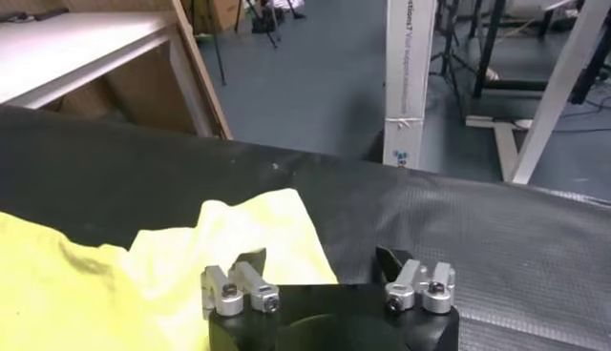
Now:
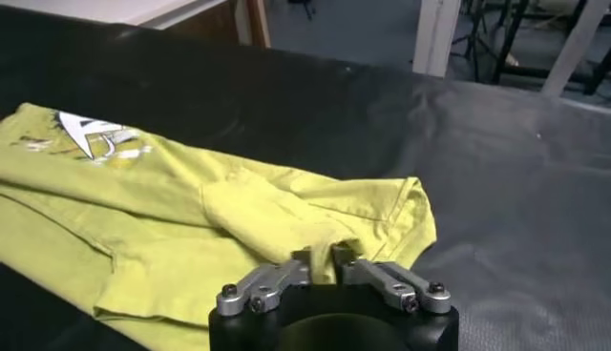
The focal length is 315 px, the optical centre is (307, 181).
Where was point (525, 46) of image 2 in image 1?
[503, 56]
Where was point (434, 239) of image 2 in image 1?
out of view
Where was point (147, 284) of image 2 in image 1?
out of view
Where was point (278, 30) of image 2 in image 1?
[243, 62]
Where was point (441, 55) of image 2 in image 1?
[418, 88]
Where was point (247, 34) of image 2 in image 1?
[190, 81]
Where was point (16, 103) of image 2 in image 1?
out of view
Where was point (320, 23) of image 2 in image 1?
[287, 51]
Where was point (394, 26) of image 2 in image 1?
[364, 47]
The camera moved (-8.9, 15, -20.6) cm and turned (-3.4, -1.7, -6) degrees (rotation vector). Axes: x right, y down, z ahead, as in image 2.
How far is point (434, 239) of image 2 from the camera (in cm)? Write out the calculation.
In image 1: out of view, so can't triangulate
Depth by eye ~ 27.6 cm
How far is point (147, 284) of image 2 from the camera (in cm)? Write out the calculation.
In image 1: out of view, so can't triangulate
Depth by eye ~ 27.2 cm
